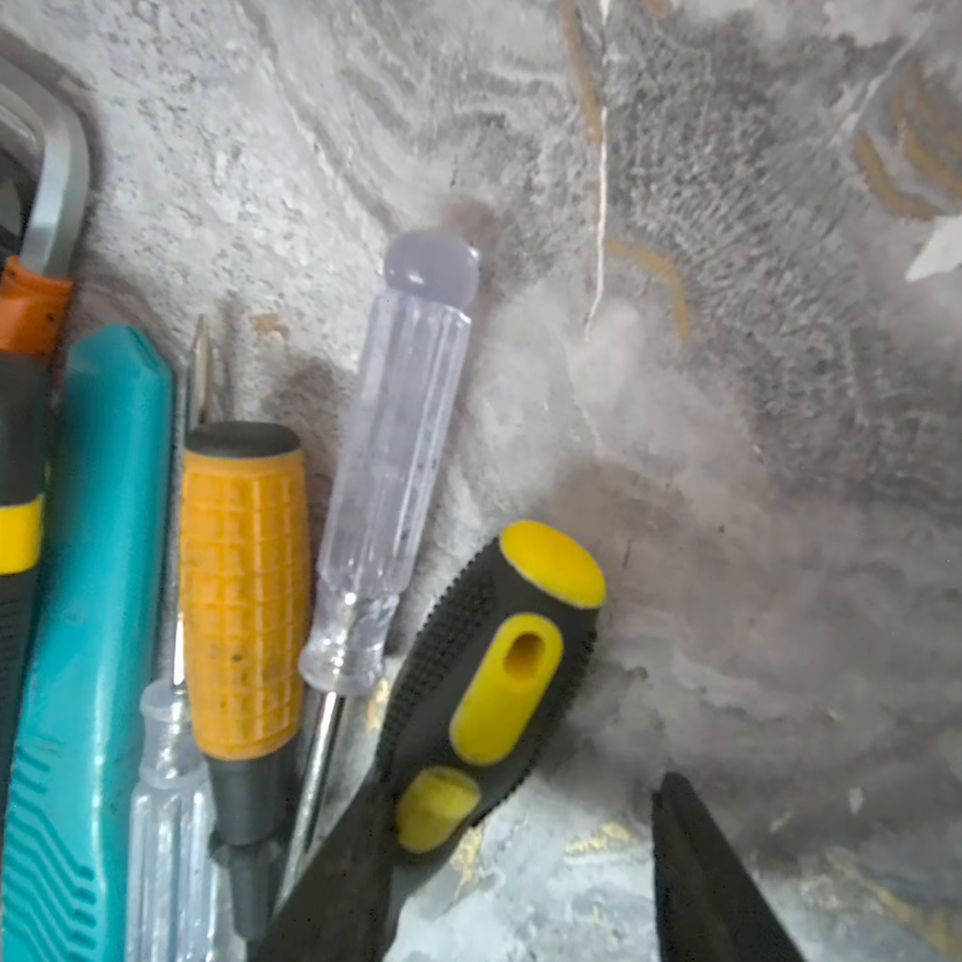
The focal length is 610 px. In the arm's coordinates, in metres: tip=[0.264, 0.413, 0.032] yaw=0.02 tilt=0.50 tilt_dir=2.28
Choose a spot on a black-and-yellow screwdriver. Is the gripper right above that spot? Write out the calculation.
Black-and-yellow screwdriver: pixel (500, 669)
Where the gripper would land: (501, 817)
Offset right in the image ≈ 0.001 m
Offset up in the image ≈ 0.024 m
Image right, in the arm's axes = (cos(yaw), sin(yaw)) = (cos(0.02), sin(0.02)) = (1.000, 0.020)
Image up, in the arm's axes = (-sin(yaw), cos(yaw)) = (-0.020, 1.000)
Move = offset right · image right + offset up · image up = 0.001 · (1.000, 0.020) + 0.024 · (-0.020, 1.000) = (0.001, 0.024) m
Target = tip + move = (0.264, 0.413) + (0.001, 0.024) = (0.265, 0.437) m
Length of the move = √(0.001² + 0.024²) = 0.024 m
Lined up (within 0.02 m)? 0.024 ≥ 0.02, so no
